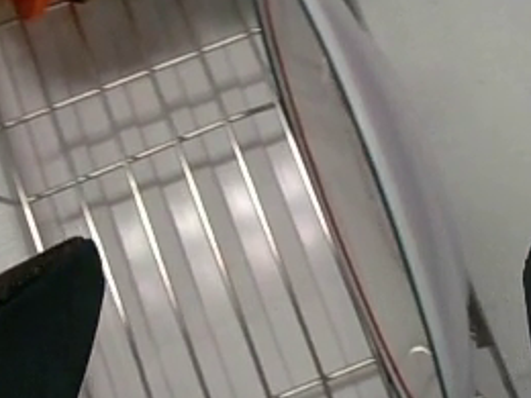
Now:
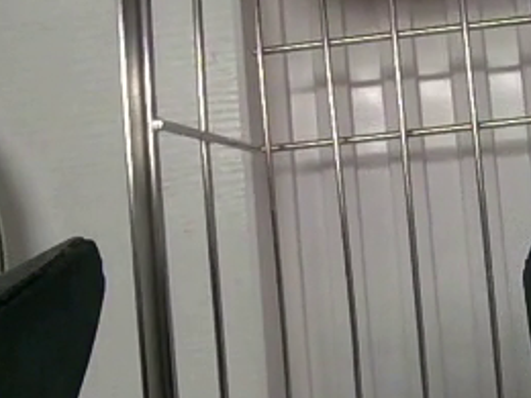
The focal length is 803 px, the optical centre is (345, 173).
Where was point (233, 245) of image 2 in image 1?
hidden
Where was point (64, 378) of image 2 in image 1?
on the gripper
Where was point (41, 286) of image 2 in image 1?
on the gripper
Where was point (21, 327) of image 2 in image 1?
on the gripper
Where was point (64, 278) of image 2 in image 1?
on the gripper
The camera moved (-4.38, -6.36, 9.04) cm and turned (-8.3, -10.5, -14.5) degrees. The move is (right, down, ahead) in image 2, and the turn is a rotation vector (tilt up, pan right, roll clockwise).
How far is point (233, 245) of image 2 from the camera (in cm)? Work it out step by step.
In image 1: hidden, so can't triangulate
Estimated depth ≈ 34.5 cm
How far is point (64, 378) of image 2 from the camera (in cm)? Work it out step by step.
In image 1: it moves with the camera, so can't triangulate
Estimated depth ≈ 13.2 cm
